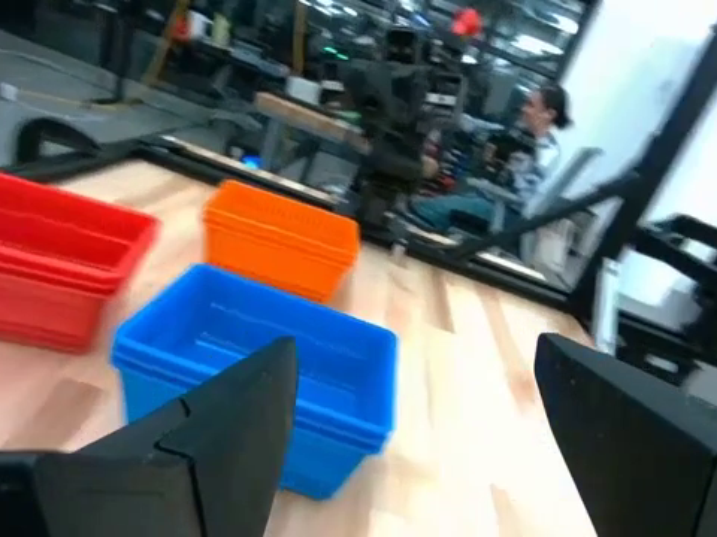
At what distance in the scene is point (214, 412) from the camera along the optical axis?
7.0 cm

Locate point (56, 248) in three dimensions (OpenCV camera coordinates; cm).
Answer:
(-24.1, -1.6, 39.0)

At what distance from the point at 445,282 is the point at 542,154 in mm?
1802

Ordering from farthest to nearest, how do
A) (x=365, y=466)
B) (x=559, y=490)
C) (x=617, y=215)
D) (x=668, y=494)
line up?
1. (x=617, y=215)
2. (x=559, y=490)
3. (x=365, y=466)
4. (x=668, y=494)

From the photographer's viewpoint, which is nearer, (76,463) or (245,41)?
(76,463)

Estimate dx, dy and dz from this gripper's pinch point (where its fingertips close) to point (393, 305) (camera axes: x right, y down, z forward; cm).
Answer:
(3.0, 2.4, 47.5)

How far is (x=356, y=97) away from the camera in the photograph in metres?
0.559

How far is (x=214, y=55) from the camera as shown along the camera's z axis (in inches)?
141.78

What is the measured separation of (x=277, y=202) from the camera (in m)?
0.567

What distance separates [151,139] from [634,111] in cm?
329.3

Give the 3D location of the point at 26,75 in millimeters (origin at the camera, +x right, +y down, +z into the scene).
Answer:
(-2594, -1510, 3827)

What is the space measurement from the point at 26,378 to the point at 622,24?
147.56 inches

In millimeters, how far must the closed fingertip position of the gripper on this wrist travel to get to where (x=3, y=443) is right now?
254

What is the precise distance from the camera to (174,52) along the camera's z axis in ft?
12.677

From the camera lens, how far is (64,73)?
416.4cm

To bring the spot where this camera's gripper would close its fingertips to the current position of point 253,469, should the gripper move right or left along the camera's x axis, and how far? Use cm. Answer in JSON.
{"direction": "left", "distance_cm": 3.0}

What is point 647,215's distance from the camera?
2.502ft

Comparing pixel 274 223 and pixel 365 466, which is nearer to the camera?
pixel 365 466

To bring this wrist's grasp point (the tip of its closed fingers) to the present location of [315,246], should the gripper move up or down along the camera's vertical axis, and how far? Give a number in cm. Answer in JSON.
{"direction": "up", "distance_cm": 4.2}

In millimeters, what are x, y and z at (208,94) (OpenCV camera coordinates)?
(-1219, -1415, 3969)

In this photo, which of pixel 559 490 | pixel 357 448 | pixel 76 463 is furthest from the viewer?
pixel 559 490

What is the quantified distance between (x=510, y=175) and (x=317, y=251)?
2014 millimetres

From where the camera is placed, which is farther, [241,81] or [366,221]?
[241,81]

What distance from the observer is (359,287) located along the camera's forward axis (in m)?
0.599

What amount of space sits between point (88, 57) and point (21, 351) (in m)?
4.806

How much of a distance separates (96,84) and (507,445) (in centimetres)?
481.8

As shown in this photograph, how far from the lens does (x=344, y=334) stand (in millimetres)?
364
